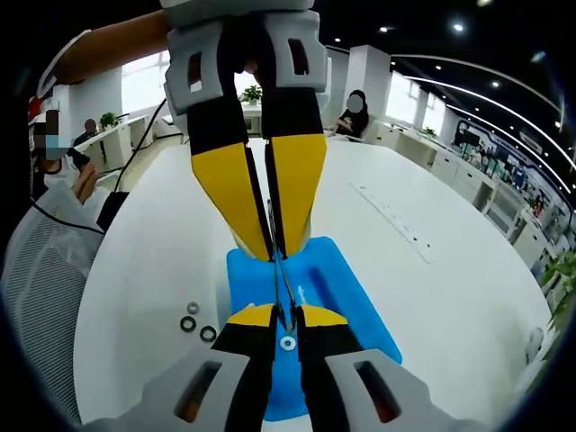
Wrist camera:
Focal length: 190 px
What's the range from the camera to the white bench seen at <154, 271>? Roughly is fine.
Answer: About 8 inches.
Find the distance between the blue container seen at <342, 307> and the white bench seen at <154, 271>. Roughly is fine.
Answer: My estimate is 10 inches.
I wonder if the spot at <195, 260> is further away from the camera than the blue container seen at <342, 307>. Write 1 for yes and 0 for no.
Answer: 1
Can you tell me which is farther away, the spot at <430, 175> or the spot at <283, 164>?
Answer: The spot at <430, 175> sits farther back.
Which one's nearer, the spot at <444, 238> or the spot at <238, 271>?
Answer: Going with the spot at <238, 271>.
